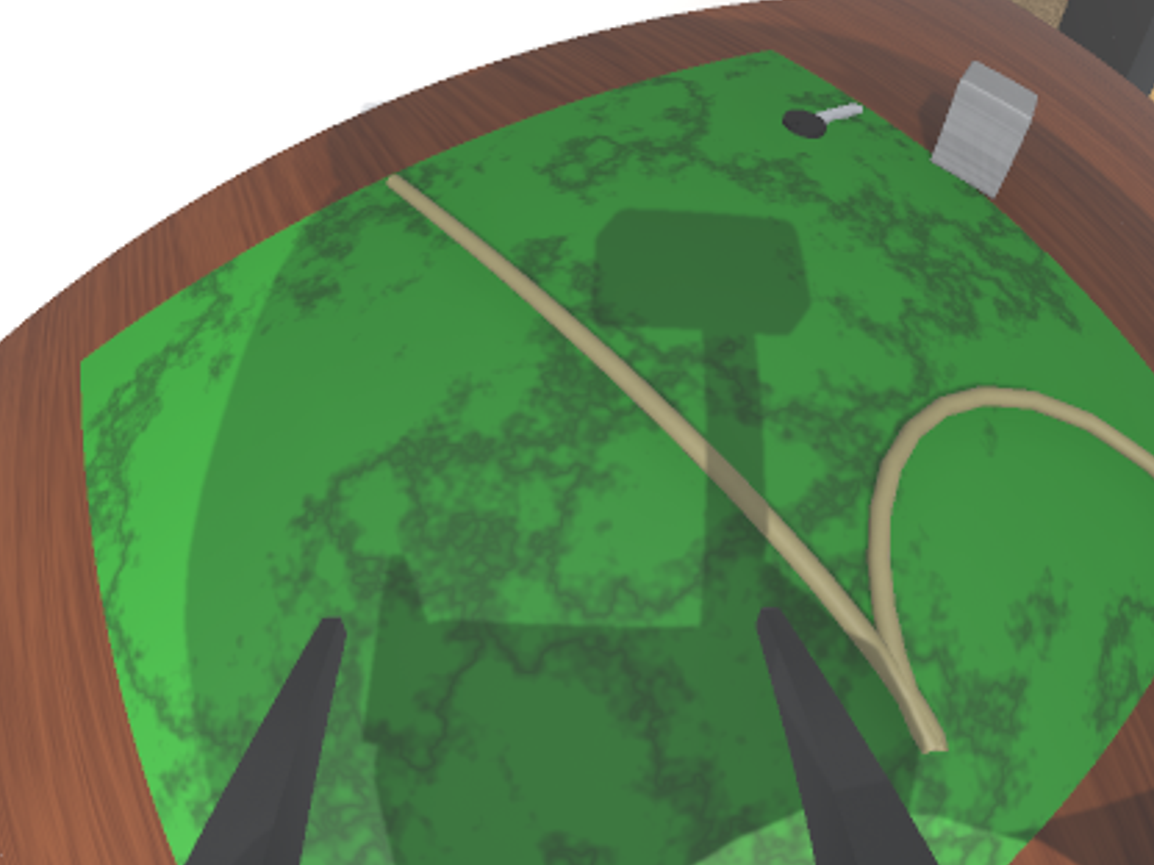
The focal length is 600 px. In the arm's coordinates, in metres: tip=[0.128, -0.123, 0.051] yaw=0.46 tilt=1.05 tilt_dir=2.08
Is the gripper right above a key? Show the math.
Key: at (816, 123)
Going straight down, the gripper lands at: (559, 642)
Gap right in the picture ~ 0.128 m
Gap up in the picture ~ 0.213 m
Picture right, in the arm's axes = (cos(yaw), sin(yaw)) = (cos(0.46), sin(0.46)) = (0.896, 0.444)
Picture up, in the arm's axes = (-sin(yaw), cos(yaw)) = (-0.444, 0.896)
Move = gap right * picture right + gap up * picture up = 0.128 * (0.896, 0.444) + 0.213 * (-0.444, 0.896) = (0.020, 0.248) m
Goal = tip + move = (0.128, -0.123) + (0.020, 0.248) = (0.148, 0.125) m
Distance to move = sqrt(0.020**2 + 0.248**2) = 0.249 m
Lined up (within 0.02 m)? 0.249 >= 0.02, so no
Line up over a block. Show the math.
Block: at (983, 128)
Going straight down, the gripper lands at: (559, 642)
Gap right in the picture ~ 0.194 m
Gap up in the picture ~ 0.183 m
Picture right, in the arm's axes = (cos(yaw), sin(yaw)) = (cos(0.46), sin(0.46)) = (0.896, 0.444)
Picture up, in the arm's axes = (-sin(yaw), cos(yaw)) = (-0.444, 0.896)
Move = gap right * picture right + gap up * picture up = 0.194 * (0.896, 0.444) + 0.183 * (-0.444, 0.896) = (0.093, 0.250) m
Goal = tip + move = (0.128, -0.123) + (0.093, 0.250) = (0.221, 0.127) m
Distance to move = sqrt(0.093**2 + 0.250**2) = 0.267 m
Already lined up (within 0.02 m)? 0.267 >= 0.02, so no
